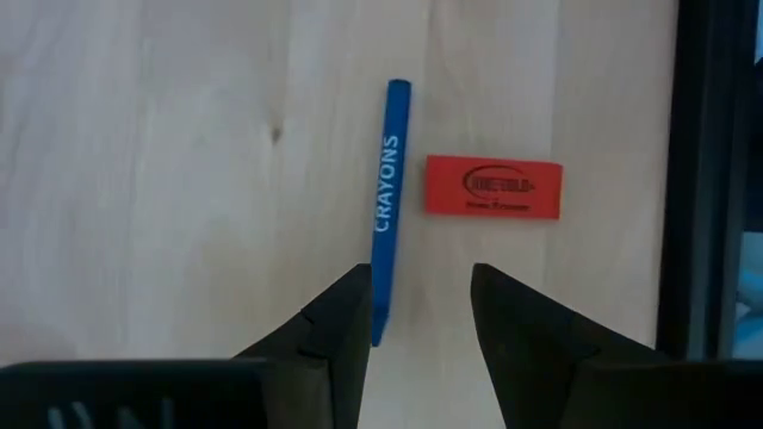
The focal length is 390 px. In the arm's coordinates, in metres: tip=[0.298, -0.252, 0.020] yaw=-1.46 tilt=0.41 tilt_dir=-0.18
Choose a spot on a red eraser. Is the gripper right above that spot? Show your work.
Red eraser: pixel (478, 186)
Spot straight below the gripper: (405, 276)
Gap right in the image: about 0.024 m
Gap up in the image: about 0.031 m
Image right, in the arm's axes = (cos(yaw), sin(yaw)) = (cos(-1.46), sin(-1.46)) = (0.111, -0.994)
Image up, in the arm's axes = (-sin(yaw), cos(yaw)) = (0.994, 0.111)
Move = gap right * image right + gap up * image up = 0.024 * (0.111, -0.994) + 0.031 * (0.994, 0.111) = (0.033, -0.020) m
New position = tip + move = (0.298, -0.252) + (0.033, -0.020) = (0.331, -0.272) m
Distance to move = sqrt(0.033^2 + (-0.020)^2) = 0.039 m
Lined up (within 0.02 m)? 0.039 >= 0.02, so no
